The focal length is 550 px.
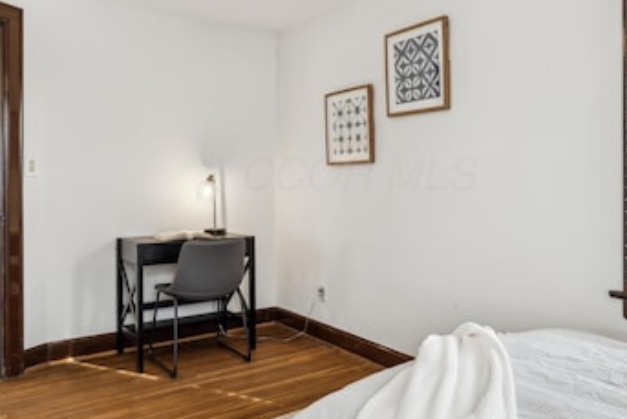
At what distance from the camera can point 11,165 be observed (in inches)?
131

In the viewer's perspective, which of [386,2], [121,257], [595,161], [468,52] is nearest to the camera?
[595,161]

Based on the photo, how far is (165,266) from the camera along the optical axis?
3952 mm

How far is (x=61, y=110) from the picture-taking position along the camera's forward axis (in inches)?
140

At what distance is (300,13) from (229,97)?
85 centimetres

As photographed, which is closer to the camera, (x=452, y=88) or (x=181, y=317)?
(x=452, y=88)

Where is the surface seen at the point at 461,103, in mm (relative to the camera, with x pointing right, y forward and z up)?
(757, 2722, 542)

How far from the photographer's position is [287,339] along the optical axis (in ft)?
13.1

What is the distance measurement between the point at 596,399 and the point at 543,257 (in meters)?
1.08

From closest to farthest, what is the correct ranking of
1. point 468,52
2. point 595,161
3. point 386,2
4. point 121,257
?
point 595,161 → point 468,52 → point 386,2 → point 121,257

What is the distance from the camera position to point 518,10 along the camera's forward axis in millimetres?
2395

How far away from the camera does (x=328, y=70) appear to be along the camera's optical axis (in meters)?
3.74

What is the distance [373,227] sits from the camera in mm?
3403

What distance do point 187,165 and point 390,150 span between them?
5.17 ft

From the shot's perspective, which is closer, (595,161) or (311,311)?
(595,161)

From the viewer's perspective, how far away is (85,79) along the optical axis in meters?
3.64

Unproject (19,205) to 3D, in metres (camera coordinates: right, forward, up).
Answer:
(-1.69, 3.37, 0.03)

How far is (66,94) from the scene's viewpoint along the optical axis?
357 cm

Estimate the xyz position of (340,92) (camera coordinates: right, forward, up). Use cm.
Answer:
(19, 357, 77)

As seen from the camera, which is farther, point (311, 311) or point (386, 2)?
point (311, 311)

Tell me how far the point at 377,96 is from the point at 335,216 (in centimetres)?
90

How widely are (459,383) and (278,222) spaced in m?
3.22

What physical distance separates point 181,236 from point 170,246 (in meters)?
0.19
